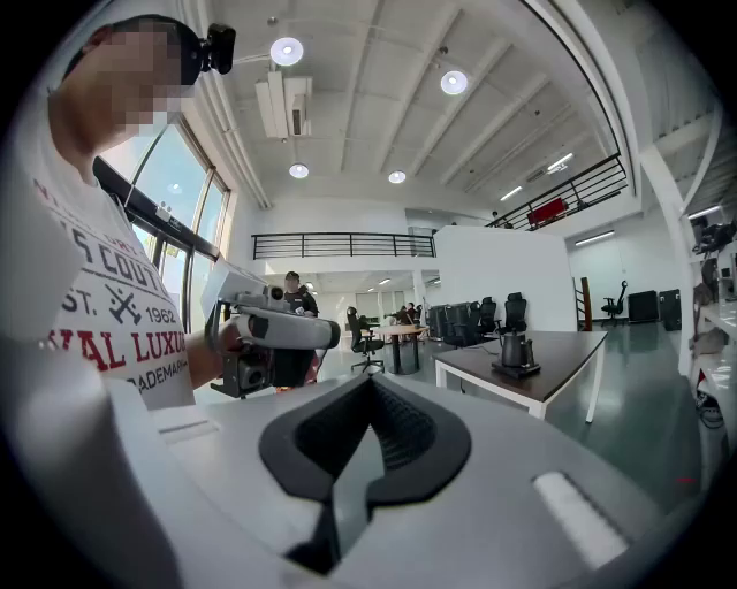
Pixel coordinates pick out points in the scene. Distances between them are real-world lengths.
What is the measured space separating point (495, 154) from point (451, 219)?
2956 millimetres

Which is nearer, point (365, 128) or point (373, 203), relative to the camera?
point (365, 128)

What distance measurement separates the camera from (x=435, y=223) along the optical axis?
6.494 m

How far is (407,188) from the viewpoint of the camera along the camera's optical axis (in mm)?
5640

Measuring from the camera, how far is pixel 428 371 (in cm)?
257.9

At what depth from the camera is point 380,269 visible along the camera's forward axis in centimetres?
493.2

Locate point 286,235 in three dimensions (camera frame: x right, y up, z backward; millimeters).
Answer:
(-2440, 1552, -4530)

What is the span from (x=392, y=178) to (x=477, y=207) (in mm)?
4446

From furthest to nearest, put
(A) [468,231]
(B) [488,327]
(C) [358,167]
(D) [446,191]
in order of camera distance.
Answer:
(D) [446,191], (C) [358,167], (A) [468,231], (B) [488,327]

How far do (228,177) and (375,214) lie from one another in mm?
4155

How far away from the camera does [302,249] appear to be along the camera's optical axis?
459.0 centimetres

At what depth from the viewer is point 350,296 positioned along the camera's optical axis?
26.173 feet

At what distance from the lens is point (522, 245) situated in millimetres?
2741

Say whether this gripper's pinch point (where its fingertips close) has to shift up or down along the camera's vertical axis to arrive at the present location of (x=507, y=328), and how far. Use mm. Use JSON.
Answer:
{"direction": "down", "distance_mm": 702}

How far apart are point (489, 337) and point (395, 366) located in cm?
243.2

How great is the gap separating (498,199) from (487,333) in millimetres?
6961

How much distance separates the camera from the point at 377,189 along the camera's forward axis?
5.380 meters

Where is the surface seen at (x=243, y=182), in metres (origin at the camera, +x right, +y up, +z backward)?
(-3.228, 2.705, -3.366)

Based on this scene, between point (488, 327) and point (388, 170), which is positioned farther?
point (388, 170)

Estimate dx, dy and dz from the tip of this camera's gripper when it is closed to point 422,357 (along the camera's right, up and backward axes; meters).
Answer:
(1.034, -1.337, -3.270)

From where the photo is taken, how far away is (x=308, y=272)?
4.477 meters

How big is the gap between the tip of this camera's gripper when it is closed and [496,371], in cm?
86.7

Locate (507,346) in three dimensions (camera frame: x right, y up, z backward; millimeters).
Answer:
(597, -253, -636)

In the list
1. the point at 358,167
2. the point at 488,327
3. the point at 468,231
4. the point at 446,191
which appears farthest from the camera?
the point at 446,191

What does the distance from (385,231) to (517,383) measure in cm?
528.4

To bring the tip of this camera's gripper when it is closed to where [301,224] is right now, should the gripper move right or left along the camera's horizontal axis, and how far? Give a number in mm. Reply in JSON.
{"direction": "left", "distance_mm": 2072}
